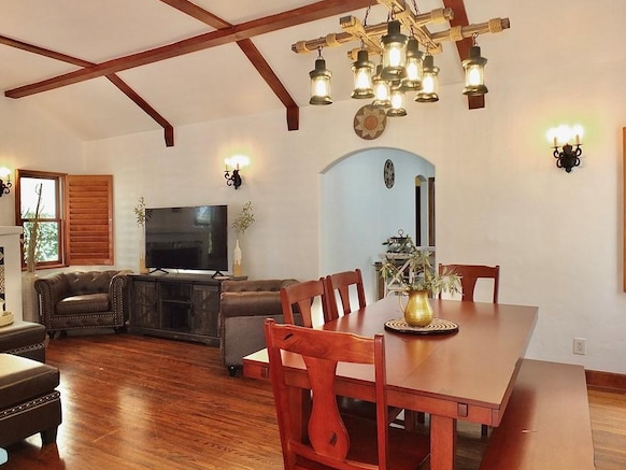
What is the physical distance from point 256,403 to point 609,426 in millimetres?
2514

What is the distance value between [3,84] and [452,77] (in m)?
5.40

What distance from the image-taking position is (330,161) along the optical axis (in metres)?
5.32

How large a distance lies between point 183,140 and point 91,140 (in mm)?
1798

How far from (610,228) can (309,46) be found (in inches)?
118

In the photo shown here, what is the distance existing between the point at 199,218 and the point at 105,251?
1966 mm

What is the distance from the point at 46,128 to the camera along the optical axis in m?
6.60

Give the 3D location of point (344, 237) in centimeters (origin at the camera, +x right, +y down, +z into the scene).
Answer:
(42, 3, 626)

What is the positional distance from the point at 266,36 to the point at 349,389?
12.0 ft

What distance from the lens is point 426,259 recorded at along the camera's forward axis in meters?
2.46

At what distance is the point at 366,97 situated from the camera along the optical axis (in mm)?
2558

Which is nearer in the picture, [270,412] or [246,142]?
[270,412]

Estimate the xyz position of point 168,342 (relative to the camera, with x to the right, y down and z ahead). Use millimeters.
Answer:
(-1749, 1299, 5674)

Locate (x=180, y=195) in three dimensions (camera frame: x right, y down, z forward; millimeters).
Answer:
(-1807, -542, 6370)

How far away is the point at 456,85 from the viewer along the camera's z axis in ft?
14.9

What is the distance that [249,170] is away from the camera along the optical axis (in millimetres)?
5864

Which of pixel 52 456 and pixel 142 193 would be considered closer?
pixel 52 456

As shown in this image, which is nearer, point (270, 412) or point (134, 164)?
point (270, 412)

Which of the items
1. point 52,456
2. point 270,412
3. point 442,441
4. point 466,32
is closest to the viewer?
point 442,441

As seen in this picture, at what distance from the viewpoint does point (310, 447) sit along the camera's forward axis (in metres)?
1.81

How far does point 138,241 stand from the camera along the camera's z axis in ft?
22.2

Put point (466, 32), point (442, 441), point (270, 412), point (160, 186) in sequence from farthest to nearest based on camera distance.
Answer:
point (160, 186)
point (270, 412)
point (466, 32)
point (442, 441)

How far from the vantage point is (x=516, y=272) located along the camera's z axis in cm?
434
